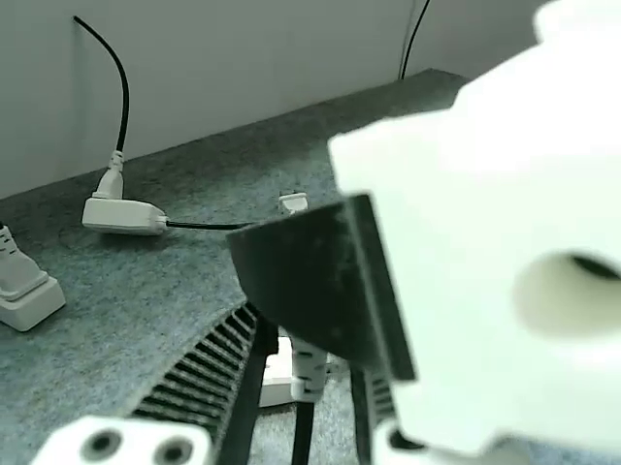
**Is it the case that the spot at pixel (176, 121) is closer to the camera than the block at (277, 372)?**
No.

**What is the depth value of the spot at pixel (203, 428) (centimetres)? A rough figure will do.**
8 centimetres.

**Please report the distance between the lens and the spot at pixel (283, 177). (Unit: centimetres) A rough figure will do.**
40 centimetres.

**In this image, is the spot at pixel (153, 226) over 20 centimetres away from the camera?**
Yes.

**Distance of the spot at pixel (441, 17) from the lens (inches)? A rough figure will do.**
25 inches.

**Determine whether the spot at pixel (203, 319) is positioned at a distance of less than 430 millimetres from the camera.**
Yes.

